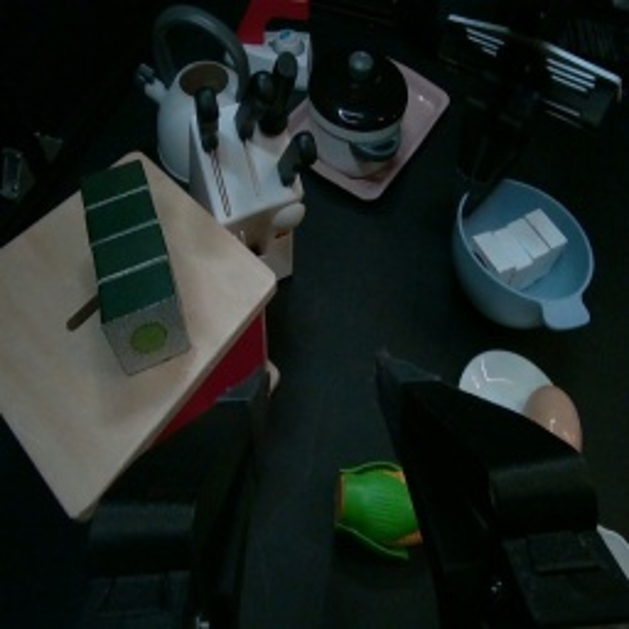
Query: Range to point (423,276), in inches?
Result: 17.0 inches
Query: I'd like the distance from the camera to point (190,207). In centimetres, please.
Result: 29.0 centimetres
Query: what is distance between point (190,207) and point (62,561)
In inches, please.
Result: 9.2 inches
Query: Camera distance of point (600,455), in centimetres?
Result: 35.6 centimetres
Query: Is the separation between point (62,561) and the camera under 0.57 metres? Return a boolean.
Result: true
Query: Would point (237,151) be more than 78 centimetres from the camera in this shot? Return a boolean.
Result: false
